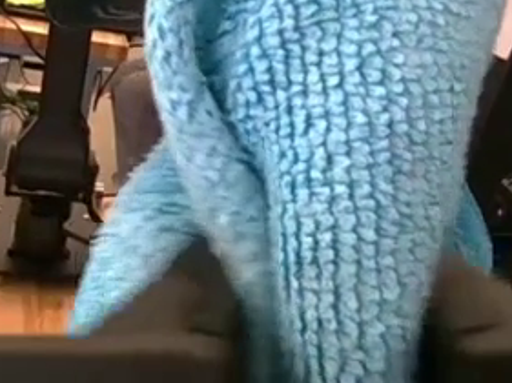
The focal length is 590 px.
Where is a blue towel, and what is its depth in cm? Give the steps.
Pixel: (323, 132)
Opposite edges: (158, 102), (464, 174)
Size in pixels = √((464 − 158)² + (174 − 102)²) = 314 px
Actual size ≈ 4.0 cm
Depth = focal length × actual size / size in pixels = 590 × 4.0 / 314 = 7.5 cm
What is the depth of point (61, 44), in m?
0.550
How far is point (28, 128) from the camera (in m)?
0.576
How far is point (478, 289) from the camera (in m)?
0.068
